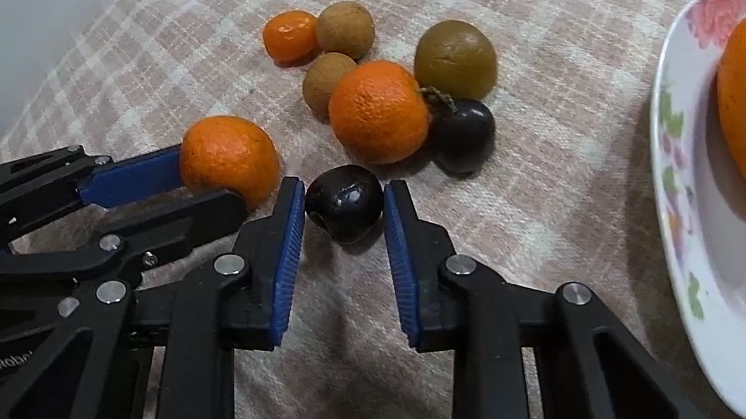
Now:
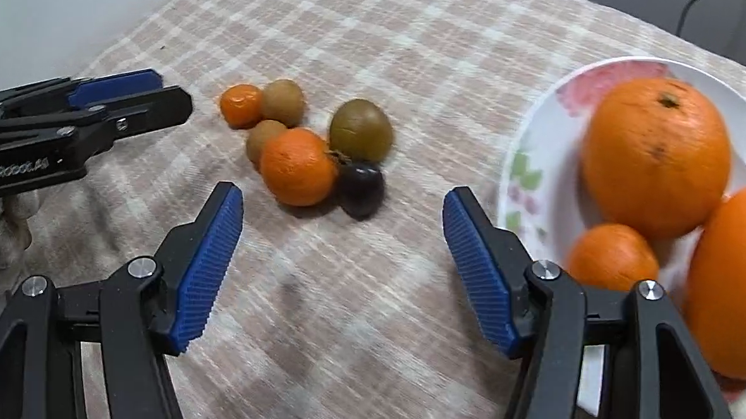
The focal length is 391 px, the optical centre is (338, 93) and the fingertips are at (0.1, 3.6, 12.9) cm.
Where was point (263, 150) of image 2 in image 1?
[332, 92]
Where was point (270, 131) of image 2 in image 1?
[336, 66]
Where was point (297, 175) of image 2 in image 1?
[385, 123]
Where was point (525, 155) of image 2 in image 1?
[668, 93]
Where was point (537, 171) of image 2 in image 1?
[679, 114]
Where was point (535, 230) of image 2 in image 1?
[684, 189]
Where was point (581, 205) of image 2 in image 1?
[715, 158]
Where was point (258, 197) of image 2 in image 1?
[324, 154]
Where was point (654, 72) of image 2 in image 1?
out of view
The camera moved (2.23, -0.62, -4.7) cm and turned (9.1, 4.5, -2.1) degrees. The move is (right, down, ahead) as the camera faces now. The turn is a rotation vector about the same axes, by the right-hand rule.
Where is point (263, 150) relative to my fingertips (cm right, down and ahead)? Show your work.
Same point in image 1: (332, 92)
Lens distortion: small
Corrected for the turn = (332, 92) rotated by (-9.1, -4.5, 2.1) degrees = (300, 154)
Shift in x = 300 − 263 = 37 px
Pixels from centre = 300 − 338 = -38 px
Depth = (focal length × move right − pixels from centre × move ahead) ÷ shift = (391 × 2.23 − (-38) × (-4.7)) ÷ 37 = (871.93 − 178.6) ÷ 37 = 693.33 ÷ 37 = 18.7 cm
Right of the camera = (x − centre x) × depth ÷ focal length = (263 − 338) × 18.7 ÷ 391 = -3.6 cm
Down from the camera = (y − centre y) × depth ÷ focal length = (150 − 93) × 18.7 ÷ 391 = 2.7 cm
Offset = (right, down, depth) − fingertips = (-3.6, 2.7, 18.7) − (0.1, 3.6, 12.9) = (-3.7, -0.9, 5.8) cm
Between the fingers? no
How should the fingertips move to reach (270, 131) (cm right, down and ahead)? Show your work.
Same point in image 1: (336, 66)
Lens distortion: small
Corrected for the turn = (336, 66) rotated by (-9.1, -4.5, 2.1) degrees = (305, 128)
Shift in x = 305 − 270 = 35 px
Pixels from centre = 305 − 338 = -33 px
Depth = (focal length × move right − pixels from centre × move ahead) ÷ shift = (391 × 2.23 − (-33) × (-4.7)) ÷ 35 = (871.93 − 155.1) ÷ 35 = 716.83 ÷ 35 = 20.5 cm
Right of the camera = (x − centre x) × depth ÷ focal length = (270 − 338) × 20.5 ÷ 391 = -3.6 cm
Down from the camera = (y − centre y) × depth ÷ focal length = (131 − 93) × 20.5 ÷ 391 = 2.0 cm
Offset = (right, down, depth) − fingertips = (-3.6, 2.0, 20.5) − (0.1, 3.6, 12.9) = (-3.7, -1.6, 7.6) cm
Between the fingers? no
